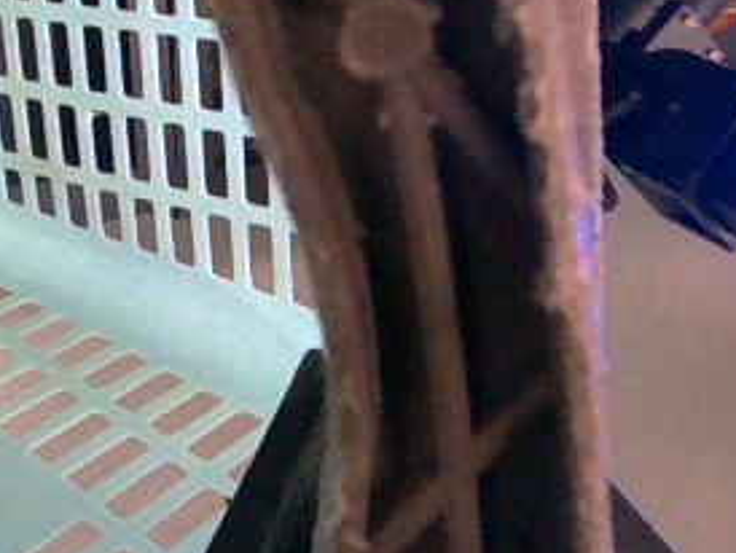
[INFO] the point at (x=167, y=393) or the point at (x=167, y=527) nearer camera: point at (x=167, y=527)
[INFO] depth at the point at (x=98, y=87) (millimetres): 325
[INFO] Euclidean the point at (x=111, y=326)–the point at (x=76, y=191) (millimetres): 48
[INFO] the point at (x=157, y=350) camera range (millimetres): 326
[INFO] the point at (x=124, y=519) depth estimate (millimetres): 267
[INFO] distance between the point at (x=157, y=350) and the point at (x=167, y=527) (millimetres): 73
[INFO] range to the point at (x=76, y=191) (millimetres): 348
